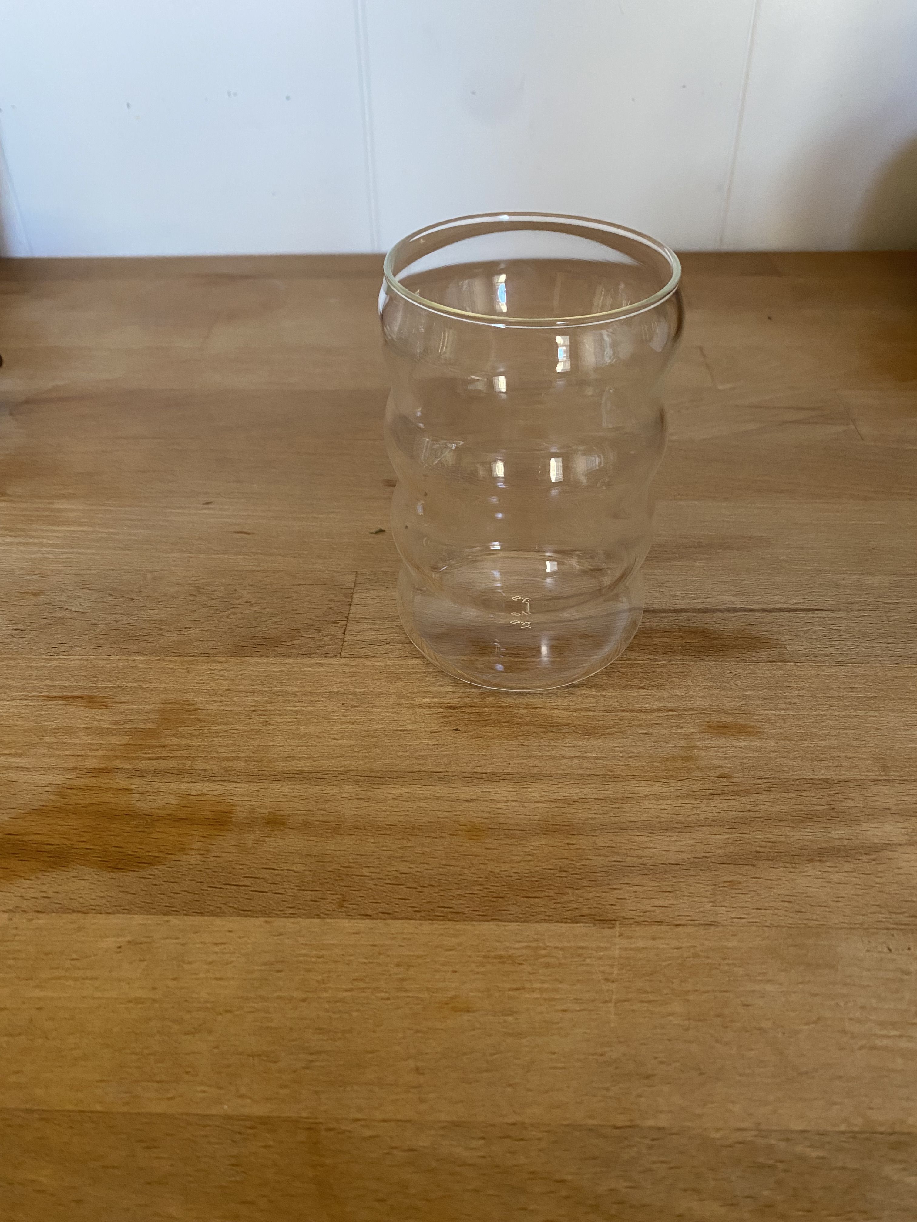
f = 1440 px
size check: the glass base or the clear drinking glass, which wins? the clear drinking glass
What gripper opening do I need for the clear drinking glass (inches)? approximately 3.1 inches
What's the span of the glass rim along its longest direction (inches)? approximately 2.9 inches
